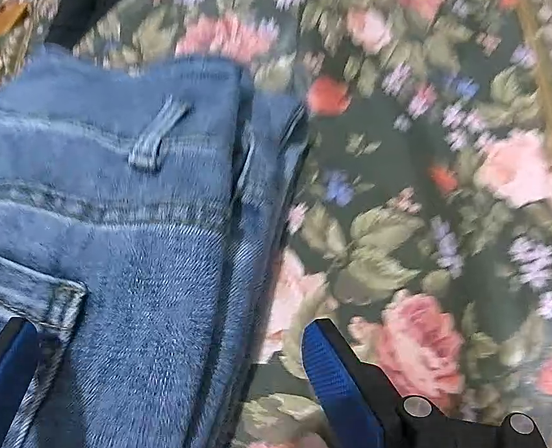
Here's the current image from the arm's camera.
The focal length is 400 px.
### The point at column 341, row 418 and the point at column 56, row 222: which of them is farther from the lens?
the point at column 56, row 222

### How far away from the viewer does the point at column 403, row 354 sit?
~5.6 inches

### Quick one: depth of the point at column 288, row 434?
~4.7 inches

